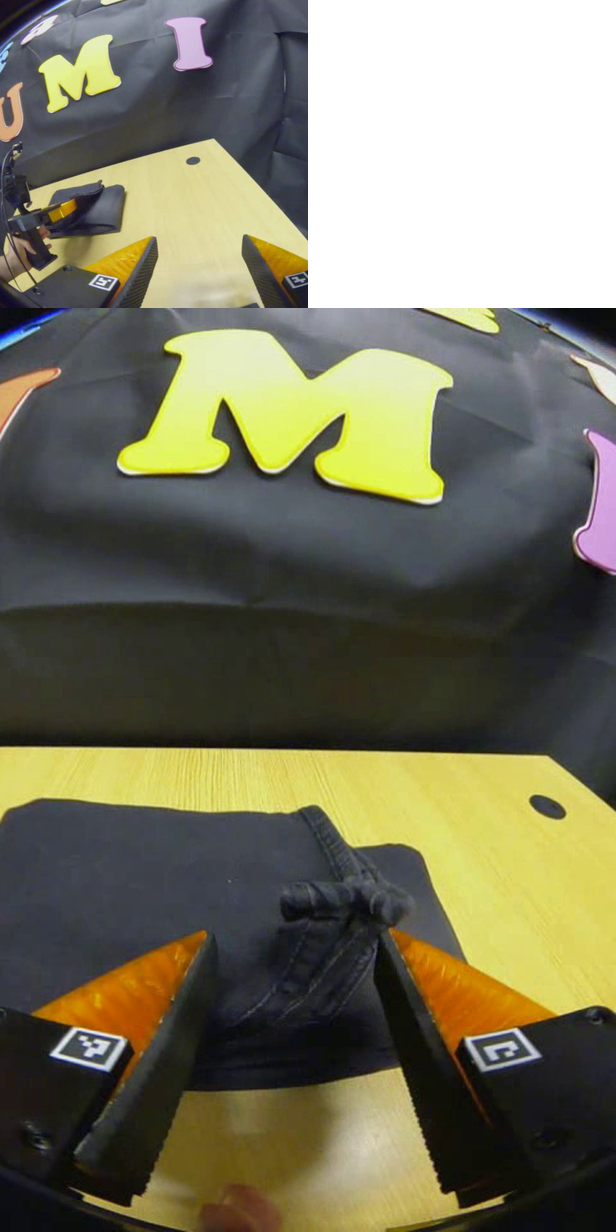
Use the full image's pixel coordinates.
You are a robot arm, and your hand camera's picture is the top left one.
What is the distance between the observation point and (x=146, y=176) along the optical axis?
2.105 feet

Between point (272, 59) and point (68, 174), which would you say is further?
point (68, 174)

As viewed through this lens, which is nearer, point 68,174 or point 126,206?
point 126,206

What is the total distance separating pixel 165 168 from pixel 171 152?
131 millimetres

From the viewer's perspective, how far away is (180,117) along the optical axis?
28.10 inches

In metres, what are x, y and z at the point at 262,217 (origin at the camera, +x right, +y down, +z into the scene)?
(0.253, 0.173, 0.316)

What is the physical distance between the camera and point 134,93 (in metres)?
0.650

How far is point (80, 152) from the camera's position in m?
0.783

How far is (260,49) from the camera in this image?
0.507m

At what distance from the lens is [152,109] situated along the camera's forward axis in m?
0.690

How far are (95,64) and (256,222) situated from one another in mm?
831

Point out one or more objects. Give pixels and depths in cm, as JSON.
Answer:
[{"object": "folded jeans", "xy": [106, 209], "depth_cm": 45.8}]

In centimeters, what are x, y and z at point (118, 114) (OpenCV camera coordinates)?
(-15.5, -19.1, 69.2)

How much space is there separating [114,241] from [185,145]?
56.7cm

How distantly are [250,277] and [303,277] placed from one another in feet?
0.885

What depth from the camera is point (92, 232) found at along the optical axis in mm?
429

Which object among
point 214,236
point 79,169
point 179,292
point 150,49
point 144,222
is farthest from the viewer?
point 79,169

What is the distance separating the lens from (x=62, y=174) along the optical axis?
847mm
